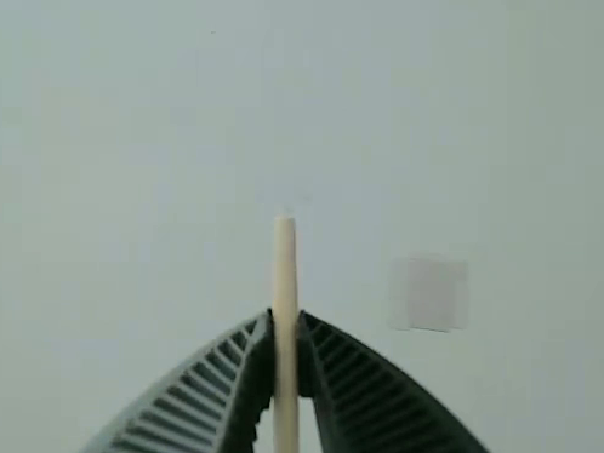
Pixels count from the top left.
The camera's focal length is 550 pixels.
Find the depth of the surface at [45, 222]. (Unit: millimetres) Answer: Approximately 388 millimetres.
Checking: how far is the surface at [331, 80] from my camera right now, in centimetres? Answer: Around 38.9 centimetres.
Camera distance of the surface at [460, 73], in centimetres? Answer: 38.9 centimetres from the camera.
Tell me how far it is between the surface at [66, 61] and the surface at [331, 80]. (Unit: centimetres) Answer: Somewhere around 18.4 centimetres.
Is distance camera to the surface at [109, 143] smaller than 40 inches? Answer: yes
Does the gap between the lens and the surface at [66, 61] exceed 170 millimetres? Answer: yes
